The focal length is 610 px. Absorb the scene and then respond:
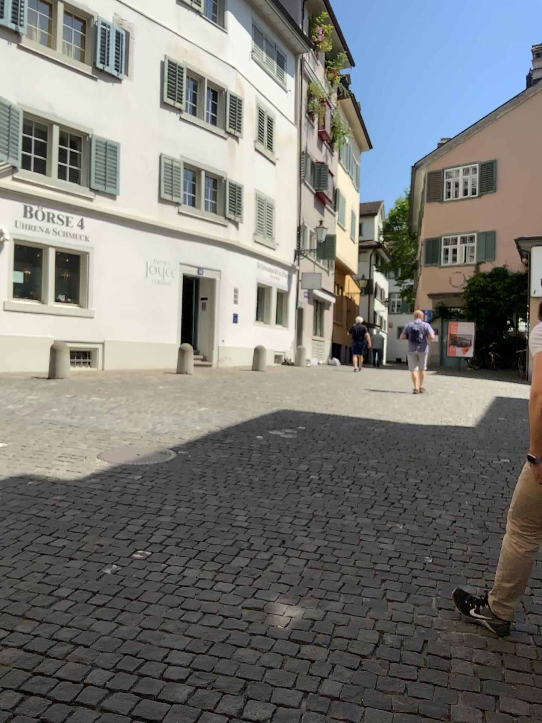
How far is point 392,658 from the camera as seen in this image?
2.52 metres

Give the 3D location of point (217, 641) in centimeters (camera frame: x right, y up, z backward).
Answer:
(-24, -122, -262)

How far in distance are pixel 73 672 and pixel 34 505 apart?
219 centimetres

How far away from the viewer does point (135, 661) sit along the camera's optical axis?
2457 millimetres

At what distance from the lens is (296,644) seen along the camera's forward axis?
8.57ft

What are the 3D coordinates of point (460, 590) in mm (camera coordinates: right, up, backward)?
(938, -1151, -3023)

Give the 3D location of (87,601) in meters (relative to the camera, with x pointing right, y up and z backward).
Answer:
(-0.89, -1.17, -2.93)

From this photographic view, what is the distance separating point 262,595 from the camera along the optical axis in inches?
120

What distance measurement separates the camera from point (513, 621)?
275cm

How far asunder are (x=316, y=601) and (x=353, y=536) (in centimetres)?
95

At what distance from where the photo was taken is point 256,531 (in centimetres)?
395

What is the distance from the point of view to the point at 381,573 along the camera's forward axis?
131 inches

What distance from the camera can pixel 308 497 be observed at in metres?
4.72

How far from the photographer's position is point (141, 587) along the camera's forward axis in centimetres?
309
